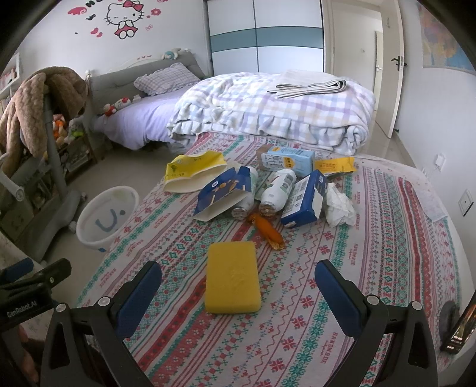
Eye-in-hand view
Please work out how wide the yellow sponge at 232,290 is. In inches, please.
2.2
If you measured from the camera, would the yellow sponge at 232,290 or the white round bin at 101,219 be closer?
yellow sponge
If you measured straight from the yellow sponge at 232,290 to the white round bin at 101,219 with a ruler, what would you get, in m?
0.441
